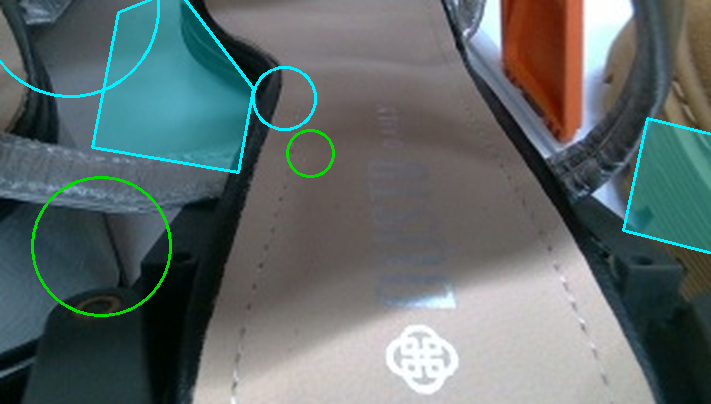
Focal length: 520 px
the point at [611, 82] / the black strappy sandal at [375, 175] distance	0.132 m
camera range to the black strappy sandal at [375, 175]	0.086 m
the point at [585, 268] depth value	0.073 m
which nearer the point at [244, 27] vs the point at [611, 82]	The point at [244, 27]
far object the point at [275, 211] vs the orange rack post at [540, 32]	The orange rack post at [540, 32]
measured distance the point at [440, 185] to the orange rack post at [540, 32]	0.103 m
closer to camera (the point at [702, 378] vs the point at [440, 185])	The point at [702, 378]
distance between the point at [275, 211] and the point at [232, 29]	0.075 m
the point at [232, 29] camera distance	0.135 m
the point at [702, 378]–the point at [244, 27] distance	0.122 m
